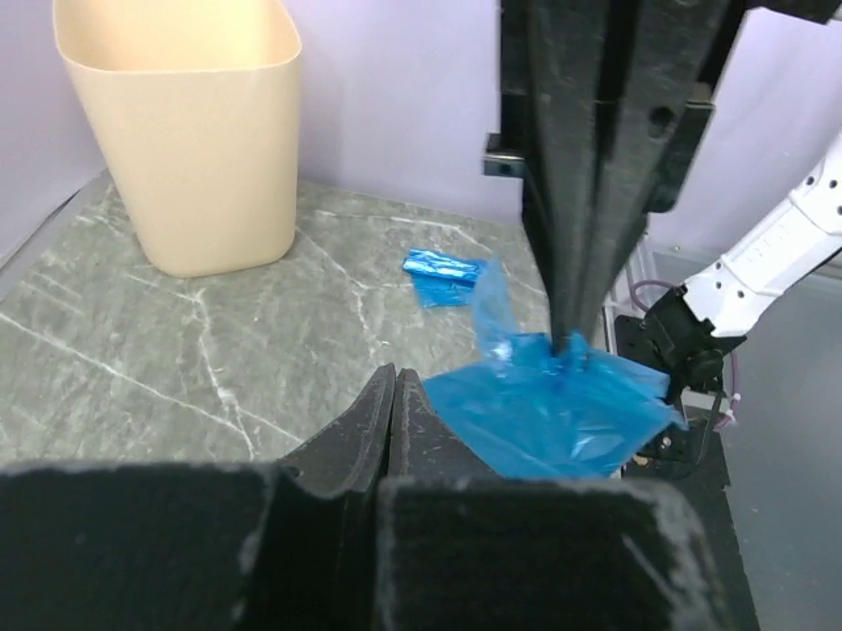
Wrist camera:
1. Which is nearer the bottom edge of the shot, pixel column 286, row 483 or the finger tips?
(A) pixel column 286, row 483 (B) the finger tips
A
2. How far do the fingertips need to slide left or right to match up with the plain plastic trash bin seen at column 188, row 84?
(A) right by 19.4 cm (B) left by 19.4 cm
B
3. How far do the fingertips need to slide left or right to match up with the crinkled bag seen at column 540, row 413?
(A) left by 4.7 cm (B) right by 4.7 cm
B
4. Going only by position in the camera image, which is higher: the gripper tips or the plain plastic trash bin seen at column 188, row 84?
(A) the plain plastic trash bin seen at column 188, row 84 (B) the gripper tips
A
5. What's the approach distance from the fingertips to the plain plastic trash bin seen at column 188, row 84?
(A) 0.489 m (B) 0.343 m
B
